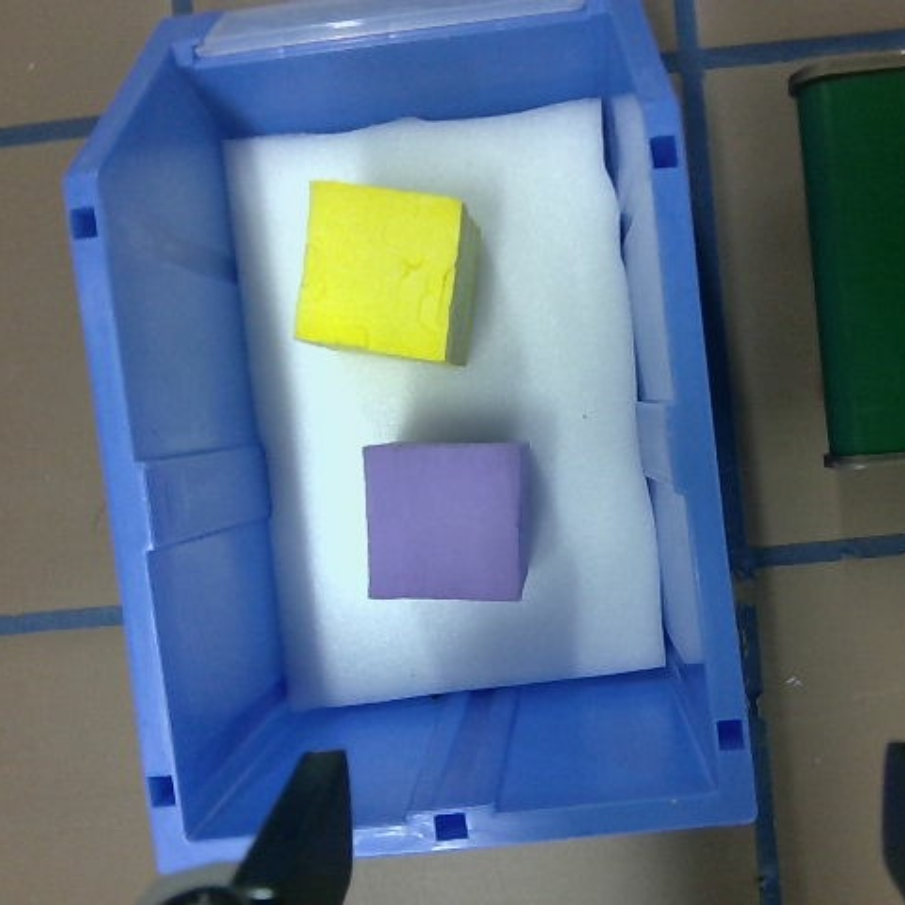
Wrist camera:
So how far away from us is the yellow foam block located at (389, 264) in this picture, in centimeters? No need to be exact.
33 cm.
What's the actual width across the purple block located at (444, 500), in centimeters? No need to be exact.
6 cm.
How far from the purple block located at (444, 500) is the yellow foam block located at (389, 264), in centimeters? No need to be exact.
9 cm.
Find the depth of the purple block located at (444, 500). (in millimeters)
330 mm.
